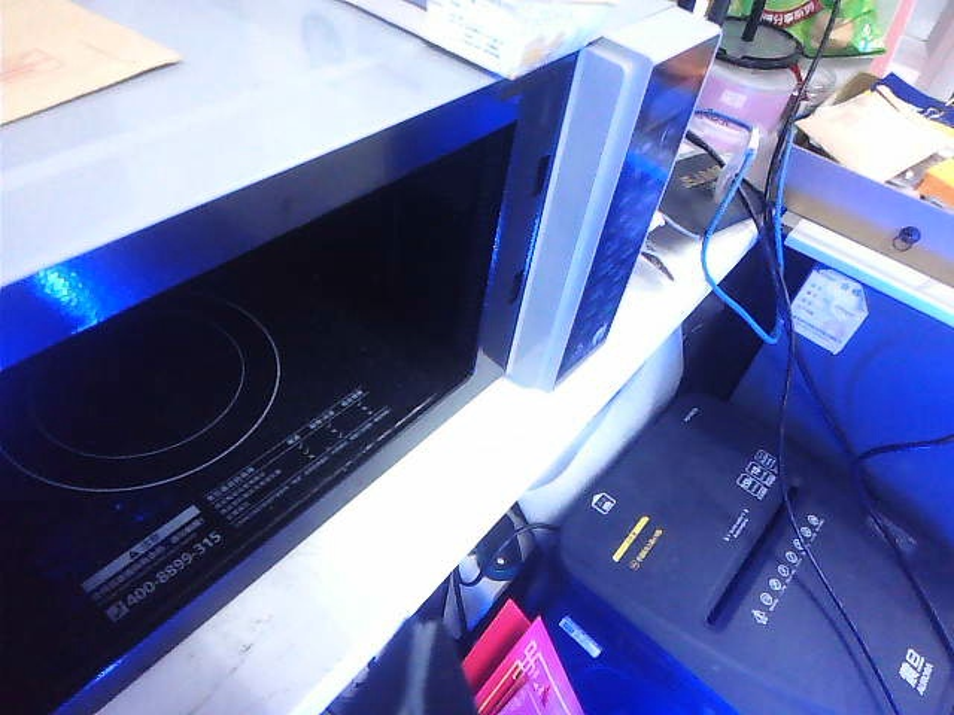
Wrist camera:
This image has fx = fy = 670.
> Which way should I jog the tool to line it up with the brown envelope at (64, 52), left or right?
Hmm, left.
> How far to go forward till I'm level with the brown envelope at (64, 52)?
About 18.9 centimetres along the axis.
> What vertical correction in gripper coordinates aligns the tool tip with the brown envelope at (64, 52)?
You'd move 5.9 centimetres up.
